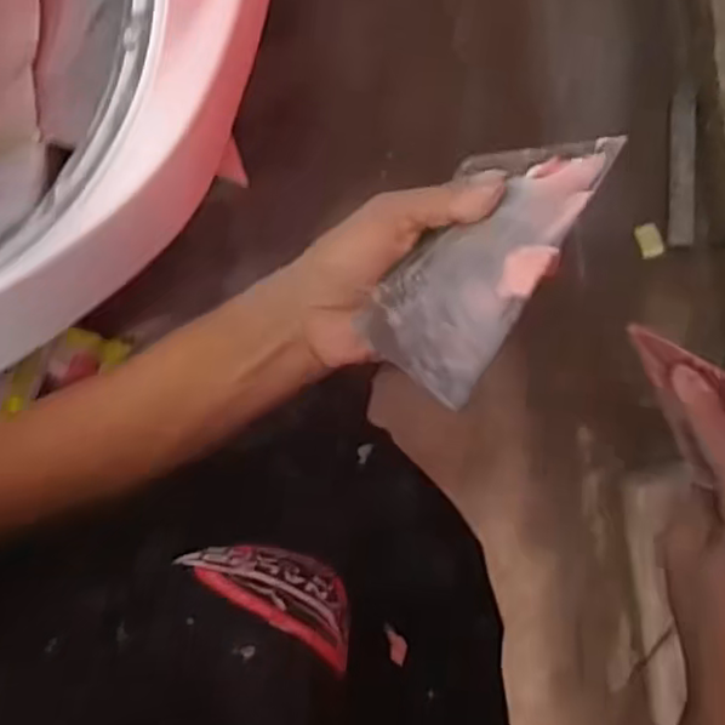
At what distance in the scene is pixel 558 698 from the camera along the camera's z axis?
5.342ft

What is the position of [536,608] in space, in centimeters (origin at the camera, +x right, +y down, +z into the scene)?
(35.5, 48.6, 164.8)

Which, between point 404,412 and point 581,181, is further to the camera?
point 404,412

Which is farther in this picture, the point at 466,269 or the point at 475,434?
the point at 475,434

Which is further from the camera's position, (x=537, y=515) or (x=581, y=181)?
(x=537, y=515)

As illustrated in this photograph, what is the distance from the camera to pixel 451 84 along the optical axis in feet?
5.167

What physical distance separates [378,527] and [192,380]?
13.1 cm

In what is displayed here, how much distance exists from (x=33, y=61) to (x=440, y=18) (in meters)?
1.104

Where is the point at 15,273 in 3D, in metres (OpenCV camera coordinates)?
(-0.242, -0.067, 0.611)

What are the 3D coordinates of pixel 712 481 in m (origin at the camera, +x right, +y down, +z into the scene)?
(0.182, 0.063, 0.406)

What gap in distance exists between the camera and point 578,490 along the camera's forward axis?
1.588m

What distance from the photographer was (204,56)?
622 millimetres

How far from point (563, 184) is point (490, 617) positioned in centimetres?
31.8

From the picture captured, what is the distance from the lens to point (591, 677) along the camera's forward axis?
5.260 ft

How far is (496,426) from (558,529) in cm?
23.5

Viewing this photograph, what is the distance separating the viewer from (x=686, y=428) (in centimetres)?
42.1

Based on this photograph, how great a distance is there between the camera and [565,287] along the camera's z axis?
161.8 centimetres

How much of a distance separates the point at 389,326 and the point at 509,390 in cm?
129.1

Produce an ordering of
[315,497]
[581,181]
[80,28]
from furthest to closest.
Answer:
[80,28]
[315,497]
[581,181]

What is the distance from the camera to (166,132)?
62.8 centimetres

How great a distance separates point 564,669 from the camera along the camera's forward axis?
1.627m

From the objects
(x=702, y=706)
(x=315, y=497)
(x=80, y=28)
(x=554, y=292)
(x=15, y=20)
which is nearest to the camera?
(x=702, y=706)

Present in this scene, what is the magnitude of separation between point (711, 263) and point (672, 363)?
1225 millimetres
